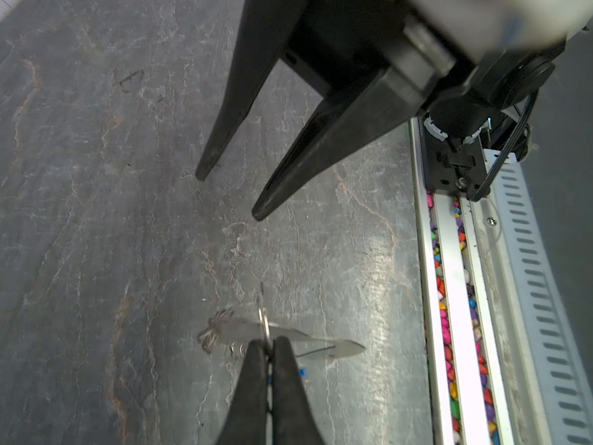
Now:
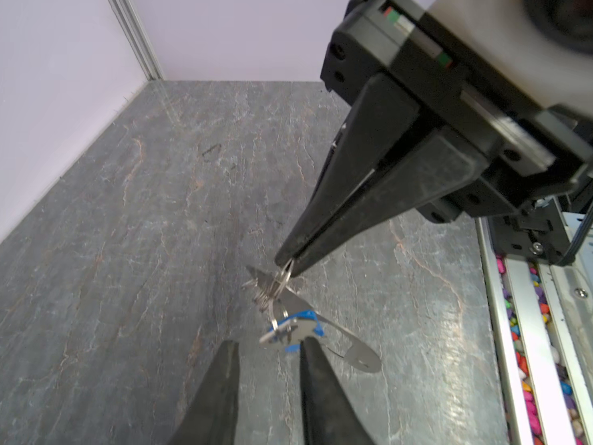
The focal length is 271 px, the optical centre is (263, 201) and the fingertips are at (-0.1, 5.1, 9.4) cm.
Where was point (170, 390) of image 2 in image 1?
[95, 355]
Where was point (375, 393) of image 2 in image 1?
[314, 328]
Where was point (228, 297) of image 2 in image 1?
[160, 250]
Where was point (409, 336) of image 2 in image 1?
[347, 272]
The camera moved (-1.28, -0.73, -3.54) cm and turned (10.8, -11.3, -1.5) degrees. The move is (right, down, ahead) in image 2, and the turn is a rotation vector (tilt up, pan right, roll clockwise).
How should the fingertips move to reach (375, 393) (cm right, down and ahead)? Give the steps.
Match in image 1: (314, 328)
Lens distortion: small, but non-square pixels can throw off triangulation
Depth by eye ≈ 25.6 cm
Right of the camera ≈ 10.6 cm
Down from the camera ≈ 16.9 cm
Offset = (right, down, depth) − fingertips = (10.6, 16.9, 25.6) − (-0.1, 5.1, 9.4) = (10.7, 11.8, 16.2) cm
Is that point where the fingertips would close? no
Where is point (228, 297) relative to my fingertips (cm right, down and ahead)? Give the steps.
Match in image 1: (160, 250)
Lens distortion: small
With the camera's turn undone = (160, 250) rotated by (-10.8, 11.3, 1.5) degrees = (212, 299)
Parallax in x = 212 − 228 = -16 px
Pixels from centre = 212 − 263 = -51 px
Depth = (focal length × move right − pixels from centre × move ahead) / parallax = (271 × (-1.28) − (-51) × (-3.54)) / (-16) = (-346.88 − 180.54) / (-16) = -527.42 / (-16) = 33.0 cm
Right of the camera ≈ -4.3 cm
Down from the camera ≈ 10.9 cm
Offset = (right, down, depth) − fingertips = (-4.3, 10.9, 33.0) − (-0.1, 5.1, 9.4) = (-4.2, 5.8, 23.6) cm
Is that point where the fingertips would close? no
